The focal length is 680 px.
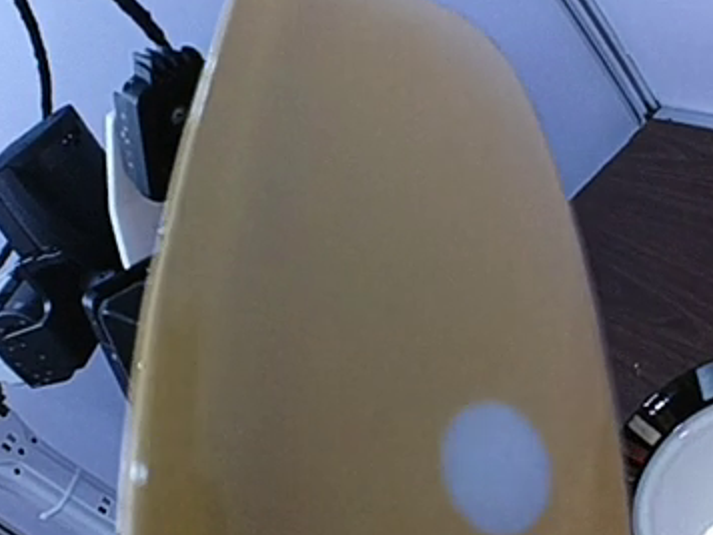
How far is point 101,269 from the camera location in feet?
1.07

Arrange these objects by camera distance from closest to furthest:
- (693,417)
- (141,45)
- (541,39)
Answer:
(693,417) < (141,45) < (541,39)

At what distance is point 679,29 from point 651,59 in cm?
9.6

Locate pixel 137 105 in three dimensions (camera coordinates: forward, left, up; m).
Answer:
(0.231, 0.079, 0.058)

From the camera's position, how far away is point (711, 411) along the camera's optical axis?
445 millimetres

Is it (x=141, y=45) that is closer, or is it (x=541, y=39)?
(x=141, y=45)

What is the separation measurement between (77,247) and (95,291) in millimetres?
75

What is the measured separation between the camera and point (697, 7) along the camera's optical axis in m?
0.61

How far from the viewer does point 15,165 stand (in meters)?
0.29

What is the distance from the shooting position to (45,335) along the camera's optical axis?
0.35m

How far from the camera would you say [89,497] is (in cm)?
56.8

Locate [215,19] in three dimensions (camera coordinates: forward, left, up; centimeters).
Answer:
(69.9, 15.8, 26.8)

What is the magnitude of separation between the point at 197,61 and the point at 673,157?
0.63 metres

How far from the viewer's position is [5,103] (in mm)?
661

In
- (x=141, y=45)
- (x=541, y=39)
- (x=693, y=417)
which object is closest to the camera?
(x=693, y=417)

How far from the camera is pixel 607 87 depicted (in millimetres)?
845

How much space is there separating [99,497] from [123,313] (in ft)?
1.38

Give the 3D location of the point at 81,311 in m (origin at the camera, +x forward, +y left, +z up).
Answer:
(0.353, 0.151, -0.023)

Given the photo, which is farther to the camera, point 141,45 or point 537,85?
point 537,85

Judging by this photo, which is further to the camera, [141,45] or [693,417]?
[141,45]

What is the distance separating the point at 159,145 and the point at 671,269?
0.51 m

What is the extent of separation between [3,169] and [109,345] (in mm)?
117

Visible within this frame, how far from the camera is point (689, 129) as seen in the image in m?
0.73
